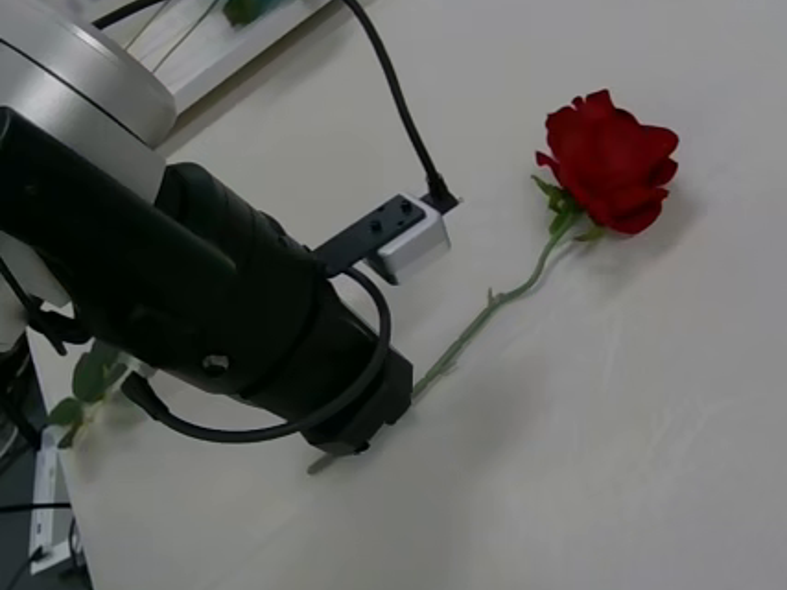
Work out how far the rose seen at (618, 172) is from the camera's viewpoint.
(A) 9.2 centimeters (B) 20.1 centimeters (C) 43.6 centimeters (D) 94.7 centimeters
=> C
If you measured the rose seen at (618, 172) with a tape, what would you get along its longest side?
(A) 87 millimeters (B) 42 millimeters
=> A
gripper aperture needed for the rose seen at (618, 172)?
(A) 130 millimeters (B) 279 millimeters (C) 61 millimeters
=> C
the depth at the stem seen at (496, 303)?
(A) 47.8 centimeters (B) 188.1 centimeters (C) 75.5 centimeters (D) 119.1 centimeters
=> A
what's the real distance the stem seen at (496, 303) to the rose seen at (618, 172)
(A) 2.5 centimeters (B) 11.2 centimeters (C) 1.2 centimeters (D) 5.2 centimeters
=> B
